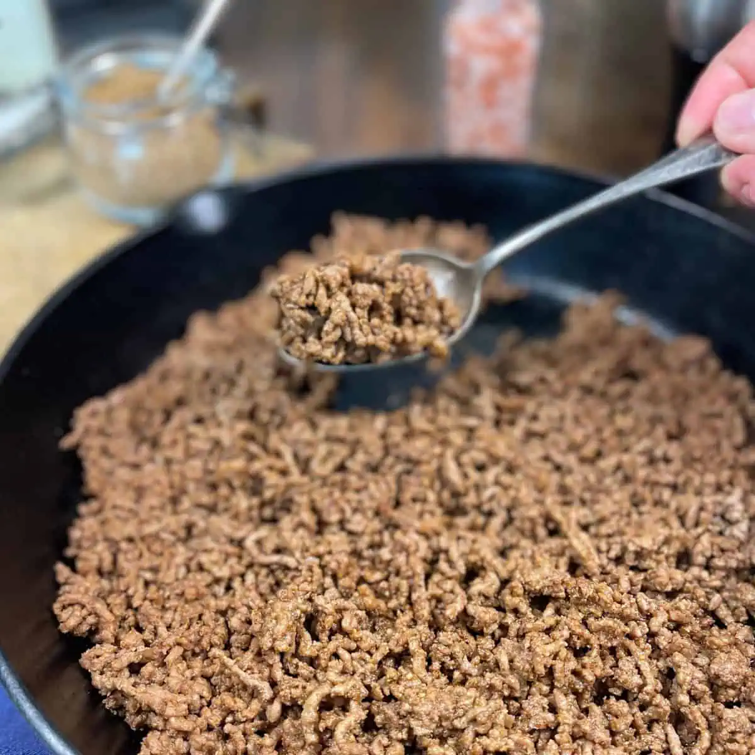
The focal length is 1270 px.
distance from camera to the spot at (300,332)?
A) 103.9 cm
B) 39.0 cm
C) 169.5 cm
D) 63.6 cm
B
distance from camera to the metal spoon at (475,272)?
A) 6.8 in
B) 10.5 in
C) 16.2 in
C
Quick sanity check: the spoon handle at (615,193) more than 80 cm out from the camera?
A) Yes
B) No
B
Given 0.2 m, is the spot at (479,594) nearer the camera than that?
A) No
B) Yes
A
